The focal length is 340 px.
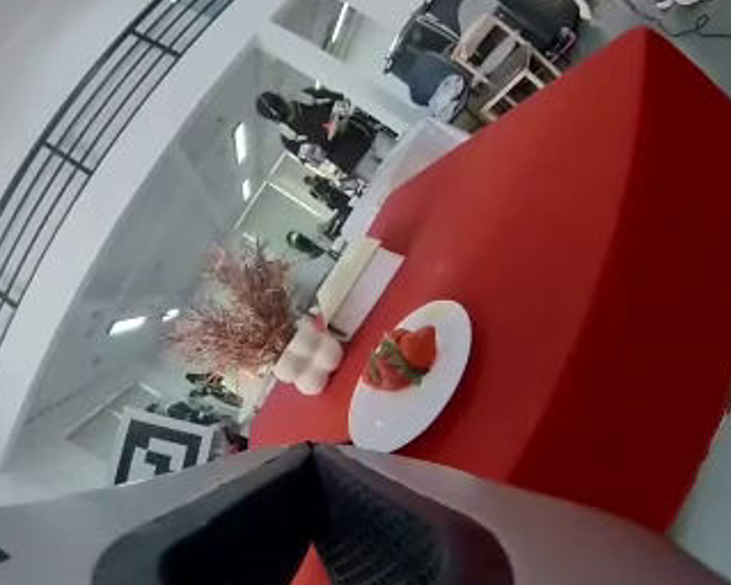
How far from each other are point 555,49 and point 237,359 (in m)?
2.691

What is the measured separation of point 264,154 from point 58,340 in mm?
4143

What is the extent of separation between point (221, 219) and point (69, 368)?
3094 mm

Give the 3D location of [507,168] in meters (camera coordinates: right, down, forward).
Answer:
(0.164, -0.139, 0.374)

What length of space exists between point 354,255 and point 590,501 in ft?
1.579

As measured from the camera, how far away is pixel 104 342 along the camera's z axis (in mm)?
3861

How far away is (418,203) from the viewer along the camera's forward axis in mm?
613

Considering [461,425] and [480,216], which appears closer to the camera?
[461,425]

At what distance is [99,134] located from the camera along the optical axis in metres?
2.532

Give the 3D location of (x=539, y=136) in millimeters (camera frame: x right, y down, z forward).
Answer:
(192, -166, 342)

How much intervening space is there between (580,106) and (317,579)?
485mm

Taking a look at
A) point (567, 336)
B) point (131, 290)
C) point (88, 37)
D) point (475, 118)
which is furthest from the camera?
point (131, 290)

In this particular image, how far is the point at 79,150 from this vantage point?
2.467m

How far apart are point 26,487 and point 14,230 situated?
102.46 inches

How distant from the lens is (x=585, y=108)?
0.934 feet

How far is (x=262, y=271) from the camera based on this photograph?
45.2cm

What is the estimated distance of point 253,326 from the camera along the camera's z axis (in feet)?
1.433

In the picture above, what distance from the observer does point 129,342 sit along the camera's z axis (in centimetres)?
459.5

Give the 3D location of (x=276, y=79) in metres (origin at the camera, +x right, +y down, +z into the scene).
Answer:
(-1.237, -3.123, 4.414)

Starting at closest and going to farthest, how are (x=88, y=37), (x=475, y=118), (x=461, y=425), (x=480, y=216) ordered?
1. (x=461, y=425)
2. (x=480, y=216)
3. (x=475, y=118)
4. (x=88, y=37)

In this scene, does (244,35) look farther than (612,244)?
Yes

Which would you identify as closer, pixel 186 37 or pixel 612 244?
pixel 612 244

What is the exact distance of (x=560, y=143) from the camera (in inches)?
11.78
